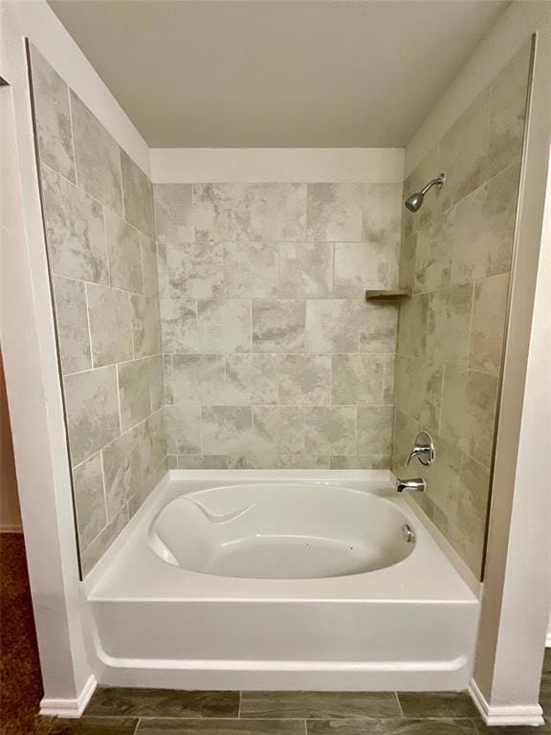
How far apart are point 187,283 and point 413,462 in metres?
1.45

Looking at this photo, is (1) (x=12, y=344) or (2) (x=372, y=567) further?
(2) (x=372, y=567)

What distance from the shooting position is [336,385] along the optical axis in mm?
1802

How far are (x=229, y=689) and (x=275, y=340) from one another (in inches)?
56.0

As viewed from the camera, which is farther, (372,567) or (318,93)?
(372,567)

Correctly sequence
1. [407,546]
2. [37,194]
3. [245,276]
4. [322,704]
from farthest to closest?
[245,276] > [407,546] > [322,704] > [37,194]

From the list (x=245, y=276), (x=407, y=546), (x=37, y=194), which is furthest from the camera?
(x=245, y=276)

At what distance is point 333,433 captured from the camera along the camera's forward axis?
184 centimetres

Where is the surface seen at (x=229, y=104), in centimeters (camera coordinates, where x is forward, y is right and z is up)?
(129, -18, 104)

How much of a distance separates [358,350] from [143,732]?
1.68 metres

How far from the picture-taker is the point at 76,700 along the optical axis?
1045 millimetres

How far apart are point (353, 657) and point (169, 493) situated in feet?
3.59

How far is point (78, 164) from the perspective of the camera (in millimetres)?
1049

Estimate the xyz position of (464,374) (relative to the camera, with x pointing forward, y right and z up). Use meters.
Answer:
(1.12, 0.65, -0.02)

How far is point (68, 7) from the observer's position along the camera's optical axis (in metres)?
0.90

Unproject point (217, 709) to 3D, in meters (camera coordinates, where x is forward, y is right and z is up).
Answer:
(1.06, -0.19, -1.12)

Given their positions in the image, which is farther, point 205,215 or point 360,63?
point 205,215

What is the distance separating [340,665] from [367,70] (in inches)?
79.8

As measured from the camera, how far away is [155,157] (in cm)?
165

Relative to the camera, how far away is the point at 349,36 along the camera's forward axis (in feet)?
3.20

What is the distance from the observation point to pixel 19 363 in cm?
87

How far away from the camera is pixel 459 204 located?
117cm

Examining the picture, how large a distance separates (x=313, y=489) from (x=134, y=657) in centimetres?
103
